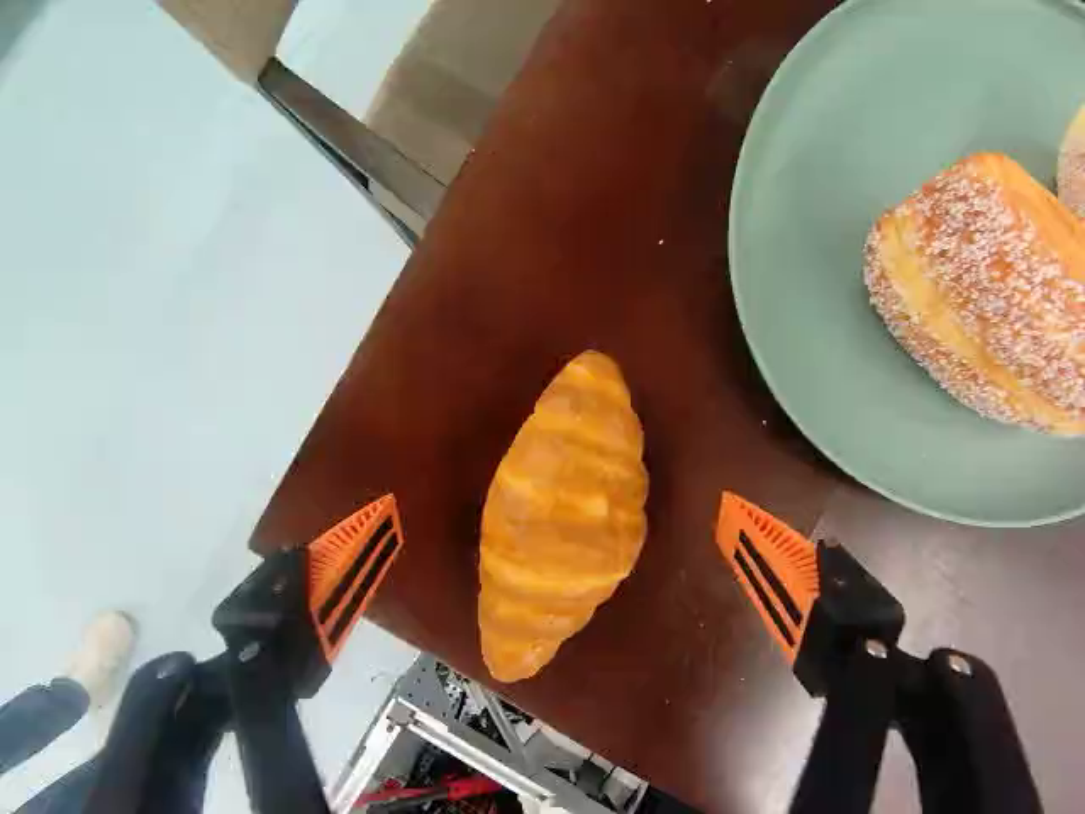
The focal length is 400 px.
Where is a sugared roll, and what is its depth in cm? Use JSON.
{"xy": [980, 289], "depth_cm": 14.1}
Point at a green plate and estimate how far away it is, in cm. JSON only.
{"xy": [789, 256], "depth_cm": 18.6}
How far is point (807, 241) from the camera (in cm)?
18.7
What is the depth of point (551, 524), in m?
0.152
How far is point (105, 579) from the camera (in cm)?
94.7
